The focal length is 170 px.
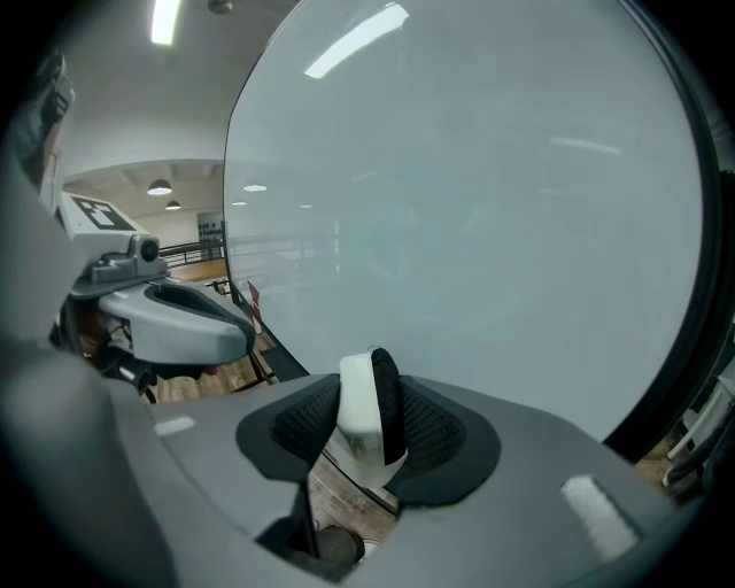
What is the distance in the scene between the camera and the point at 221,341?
0.279ft

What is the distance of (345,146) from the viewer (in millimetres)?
121

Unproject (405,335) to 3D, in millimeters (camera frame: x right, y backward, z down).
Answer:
(28, -127, 33)

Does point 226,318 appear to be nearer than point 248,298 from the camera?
Yes

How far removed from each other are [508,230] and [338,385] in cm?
12.3

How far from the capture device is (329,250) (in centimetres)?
16.6

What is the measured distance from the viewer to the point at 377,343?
0.492 feet

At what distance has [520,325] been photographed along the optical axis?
73 mm

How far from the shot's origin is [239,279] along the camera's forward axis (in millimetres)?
543

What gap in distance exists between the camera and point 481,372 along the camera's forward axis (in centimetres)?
9.2

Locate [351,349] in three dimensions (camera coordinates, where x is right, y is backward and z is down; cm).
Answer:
(-1.8, -17.8, 6.0)

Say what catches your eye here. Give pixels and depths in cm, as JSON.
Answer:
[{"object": "eraser", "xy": [371, 403], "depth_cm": 8.4}]

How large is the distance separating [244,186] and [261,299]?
0.915ft

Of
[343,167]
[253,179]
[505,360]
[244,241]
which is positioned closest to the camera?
[505,360]

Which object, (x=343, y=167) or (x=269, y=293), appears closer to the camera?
(x=343, y=167)

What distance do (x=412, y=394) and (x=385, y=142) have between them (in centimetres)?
15.8

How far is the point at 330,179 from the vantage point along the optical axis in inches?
5.58

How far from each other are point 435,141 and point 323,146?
0.378 feet
